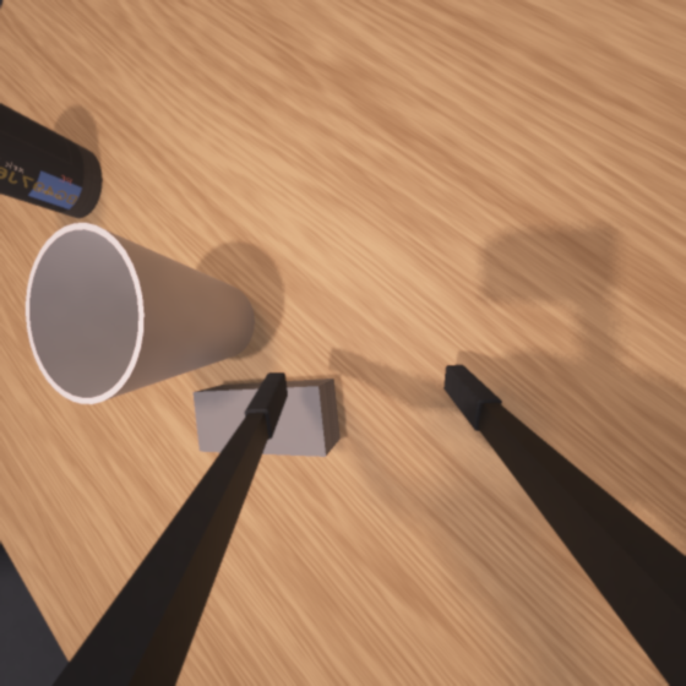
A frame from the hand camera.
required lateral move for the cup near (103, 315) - Left
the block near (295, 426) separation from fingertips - 7 cm
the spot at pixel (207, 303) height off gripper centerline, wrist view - Up: 4 cm
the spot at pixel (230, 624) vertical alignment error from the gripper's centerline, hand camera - Down: 25 cm
